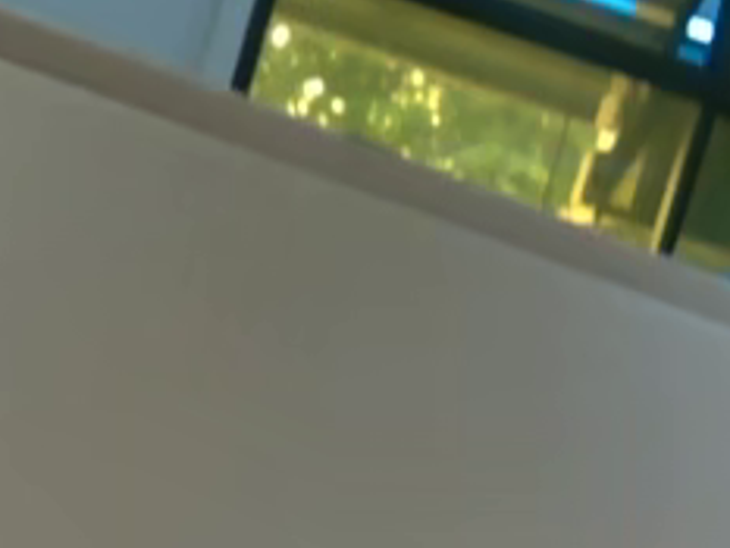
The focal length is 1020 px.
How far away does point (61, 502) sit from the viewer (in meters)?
0.656

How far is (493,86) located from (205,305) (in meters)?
2.170

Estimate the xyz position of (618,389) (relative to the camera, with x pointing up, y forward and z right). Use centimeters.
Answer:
(-8.9, 81.8, 18.5)

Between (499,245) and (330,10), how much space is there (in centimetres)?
195.4

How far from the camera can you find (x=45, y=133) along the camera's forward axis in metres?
0.658

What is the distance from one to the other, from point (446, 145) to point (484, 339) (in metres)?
2.001

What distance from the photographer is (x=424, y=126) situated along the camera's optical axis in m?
2.717

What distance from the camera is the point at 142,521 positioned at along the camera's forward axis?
67.8 centimetres

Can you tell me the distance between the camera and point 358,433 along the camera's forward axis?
73.9 cm

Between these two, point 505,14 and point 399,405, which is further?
point 505,14

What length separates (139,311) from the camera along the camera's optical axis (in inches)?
26.76

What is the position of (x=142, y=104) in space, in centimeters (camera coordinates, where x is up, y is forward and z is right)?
(11.5, 68.2, -15.0)

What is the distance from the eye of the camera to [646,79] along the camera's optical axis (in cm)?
285.2

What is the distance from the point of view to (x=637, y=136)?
2890 mm

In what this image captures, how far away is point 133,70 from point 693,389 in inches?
19.24

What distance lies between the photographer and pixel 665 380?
833 mm

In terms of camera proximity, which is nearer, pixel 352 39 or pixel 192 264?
pixel 192 264

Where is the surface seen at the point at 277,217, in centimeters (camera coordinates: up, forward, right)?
(3.9, 71.9, -6.3)

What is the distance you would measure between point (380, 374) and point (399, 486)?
8.4 centimetres

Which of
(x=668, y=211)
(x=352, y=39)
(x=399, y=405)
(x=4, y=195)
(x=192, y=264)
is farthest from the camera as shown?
(x=668, y=211)

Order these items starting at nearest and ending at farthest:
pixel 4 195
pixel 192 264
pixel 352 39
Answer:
pixel 4 195 < pixel 192 264 < pixel 352 39

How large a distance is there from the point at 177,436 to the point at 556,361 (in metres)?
0.291

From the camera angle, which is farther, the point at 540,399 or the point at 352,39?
the point at 352,39
